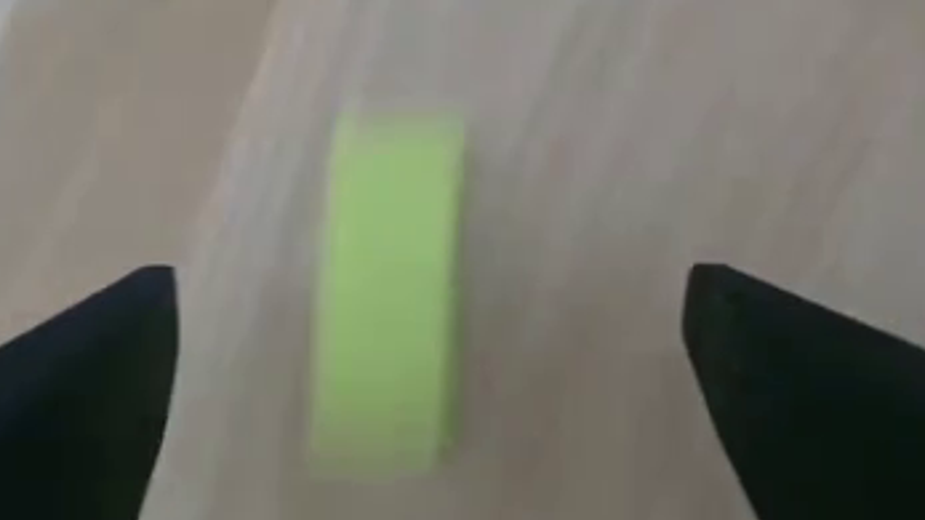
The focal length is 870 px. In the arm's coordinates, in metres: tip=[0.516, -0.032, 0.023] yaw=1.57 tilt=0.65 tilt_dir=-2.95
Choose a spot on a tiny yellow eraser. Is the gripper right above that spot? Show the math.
Tiny yellow eraser: pixel (395, 166)
Spot straight below the gripper: (447, 323)
Offset right in the picture ≈ -0.007 m
Offset up in the picture ≈ 0.024 m
Picture right, in the arm's axes = (cos(yaw), sin(yaw)) = (cos(1.57), sin(1.57)) = (0.001, 1.000)
Picture up, in the arm's axes = (-sin(yaw), cos(yaw)) = (-1.000, 0.001)
Move = offset right × picture right + offset up × picture up = -0.007 × (0.001, 1.000) + 0.024 × (-1.000, 0.001) = (-0.024, -0.007) m
Goal = tip + move = (0.516, -0.032) + (-0.024, -0.007) = (0.492, -0.039) m
Distance to move = √((-0.024)² + (-0.007)²) = 0.025 m
Lined up (within 0.02 m)? 0.025 ≥ 0.02, so no
